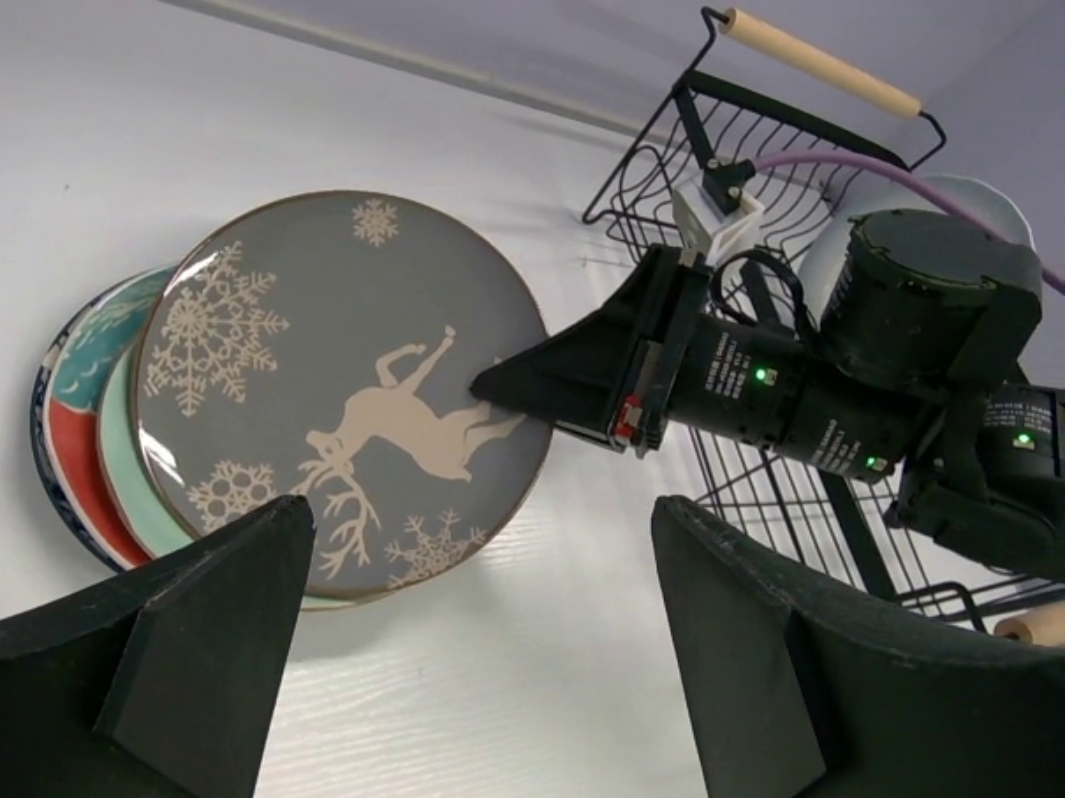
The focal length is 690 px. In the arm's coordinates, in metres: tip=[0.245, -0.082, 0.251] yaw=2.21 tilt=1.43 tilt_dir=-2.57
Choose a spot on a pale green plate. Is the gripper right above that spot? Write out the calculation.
Pale green plate: at (155, 529)
Spot straight below the gripper: (272, 685)
Error right in the picture ~ -0.067 m
Error up in the picture ~ 0.054 m
Picture right, in the arm's axes = (cos(yaw), sin(yaw)) = (cos(2.21), sin(2.21)) = (-0.597, 0.803)
Picture up, in the arm's axes = (-sin(yaw), cos(yaw)) = (-0.803, -0.597)
Move = error right * picture right + error up * picture up = -0.067 * (-0.597, 0.803) + 0.054 * (-0.803, -0.597) = (-0.003, -0.086) m
Goal = tip + move = (0.245, -0.082) + (-0.003, -0.086) = (0.242, -0.168) m
Distance to move = sqrt((-0.003)**2 + (-0.086)**2) = 0.086 m
Lined up (within 0.02 m)? 0.086 >= 0.02, so no
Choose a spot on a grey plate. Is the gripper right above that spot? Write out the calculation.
Grey plate: at (319, 339)
Spot straight below the gripper: (272, 685)
Error right in the picture ~ -0.017 m, ignoring height (the point only appears right of the landing spot because of the viewpoint)
Error up in the picture ~ 0.150 m
Picture right, in the arm's axes = (cos(yaw), sin(yaw)) = (cos(2.21), sin(2.21)) = (-0.597, 0.803)
Picture up, in the arm's axes = (-sin(yaw), cos(yaw)) = (-0.803, -0.597)
Move = error right * picture right + error up * picture up = -0.017 * (-0.597, 0.803) + 0.150 * (-0.803, -0.597) = (-0.110, -0.103) m
Goal = tip + move = (0.245, -0.082) + (-0.110, -0.103) = (0.135, -0.185) m
Distance to move = sqrt((-0.110)**2 + (-0.103)**2) = 0.151 m
Lined up (within 0.02 m)? 0.151 >= 0.02, so no
